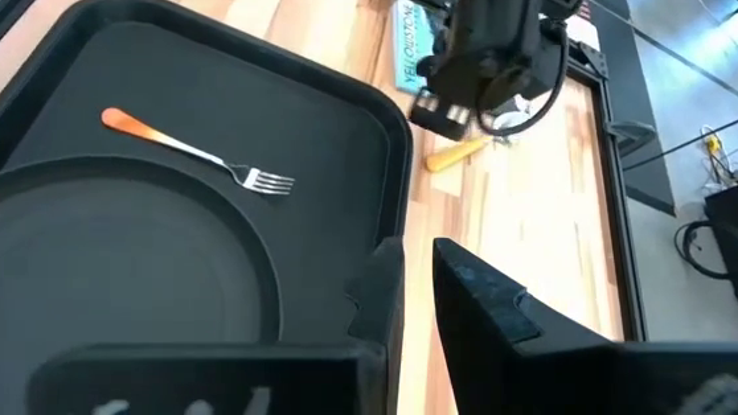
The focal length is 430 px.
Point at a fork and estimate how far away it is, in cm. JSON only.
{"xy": [254, 179], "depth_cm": 41.0}
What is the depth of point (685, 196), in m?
2.343
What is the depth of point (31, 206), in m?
0.320
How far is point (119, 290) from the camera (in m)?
0.324
